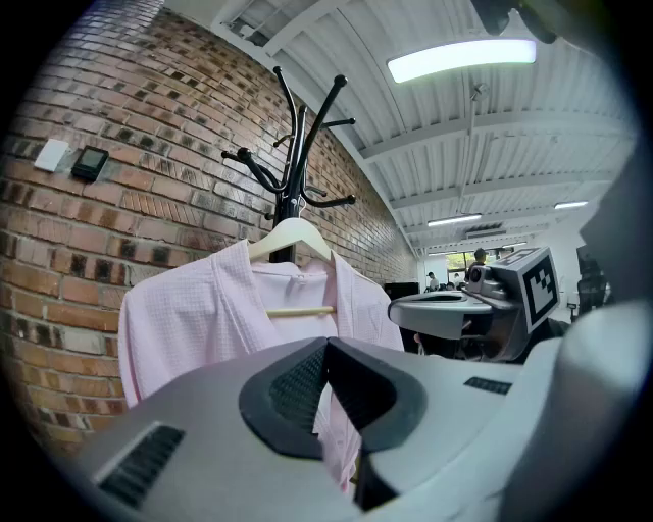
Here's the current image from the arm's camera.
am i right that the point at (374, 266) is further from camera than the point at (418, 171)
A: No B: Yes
A: No
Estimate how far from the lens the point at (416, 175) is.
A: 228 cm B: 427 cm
A: 228 cm
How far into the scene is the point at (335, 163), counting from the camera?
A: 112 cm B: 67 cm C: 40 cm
A: 112 cm
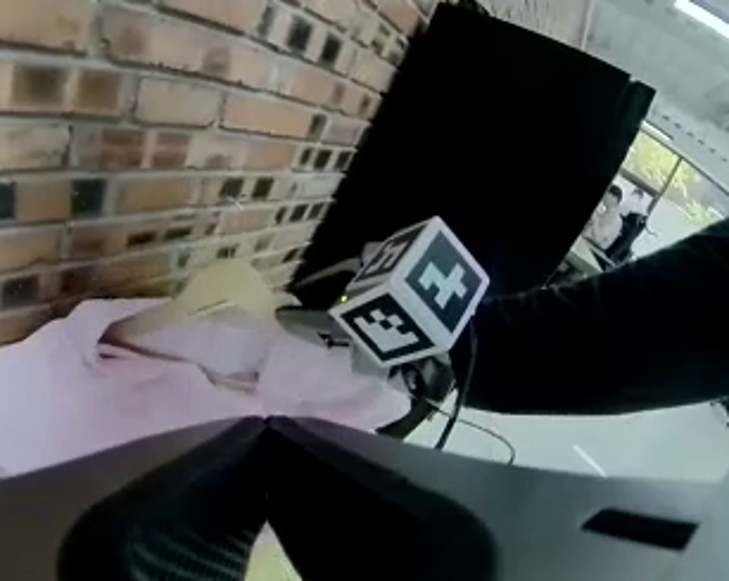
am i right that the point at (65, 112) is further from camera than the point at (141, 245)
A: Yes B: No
B: No
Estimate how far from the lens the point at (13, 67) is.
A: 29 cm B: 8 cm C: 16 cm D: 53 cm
C: 16 cm
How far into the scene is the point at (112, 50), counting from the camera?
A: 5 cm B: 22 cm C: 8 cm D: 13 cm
B: 22 cm
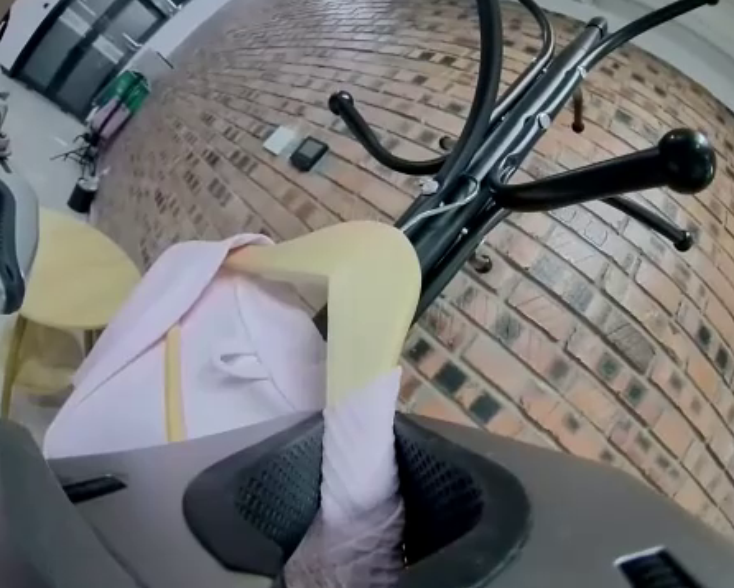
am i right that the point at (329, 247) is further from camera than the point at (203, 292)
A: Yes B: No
B: No
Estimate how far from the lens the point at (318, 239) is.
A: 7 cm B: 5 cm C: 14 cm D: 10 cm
C: 14 cm
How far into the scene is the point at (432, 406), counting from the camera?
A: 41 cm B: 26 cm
A: 41 cm
